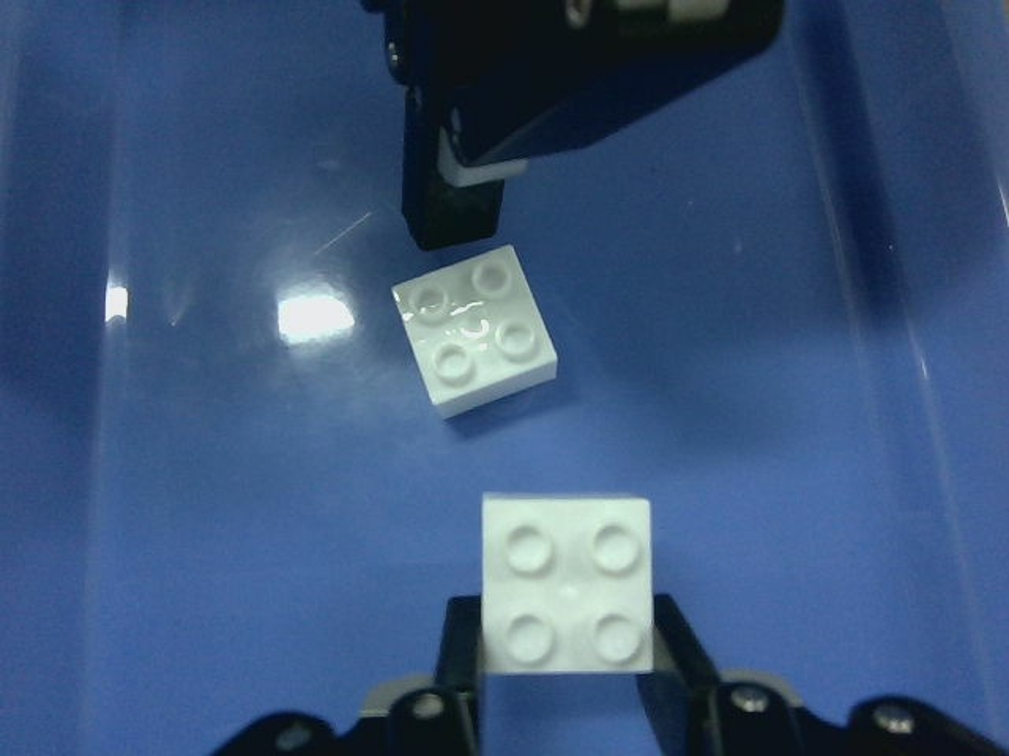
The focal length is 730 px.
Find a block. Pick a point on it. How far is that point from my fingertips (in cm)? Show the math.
Where the fingertips would meet: at (561, 641), depth: about 16.0 cm
Block: at (565, 602), depth: about 13.3 cm
Ahead = object depth - fingertip depth = 13.3 - 16.0 = -2.7 cm
Right of the fingertips: about -0.1 cm
Down from the fingertips: about -1.7 cm
Total distance = sqrt(ahead^2 + right^2 + down^2) = sqrt((-2.7)^2 + (-0.1)^2 + (-1.7)^2) = 3.2 cm
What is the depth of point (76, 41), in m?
0.205
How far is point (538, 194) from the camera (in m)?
0.203
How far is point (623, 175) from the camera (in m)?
0.203
